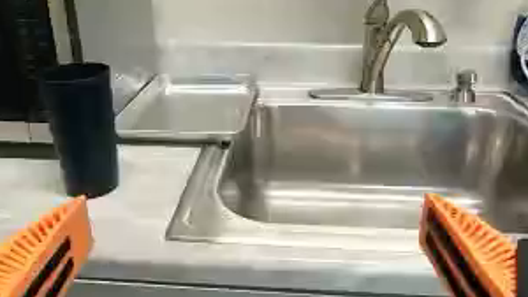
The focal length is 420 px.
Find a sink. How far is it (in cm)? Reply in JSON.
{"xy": [412, 173], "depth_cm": 88.8}
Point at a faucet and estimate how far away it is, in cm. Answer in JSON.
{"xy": [381, 44], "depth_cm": 82.2}
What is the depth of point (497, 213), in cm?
82.6
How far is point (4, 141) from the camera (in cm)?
70.5
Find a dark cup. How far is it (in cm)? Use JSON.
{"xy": [80, 134], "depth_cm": 53.3}
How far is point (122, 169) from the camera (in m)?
0.64
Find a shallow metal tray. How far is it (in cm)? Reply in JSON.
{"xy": [183, 113], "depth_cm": 81.1}
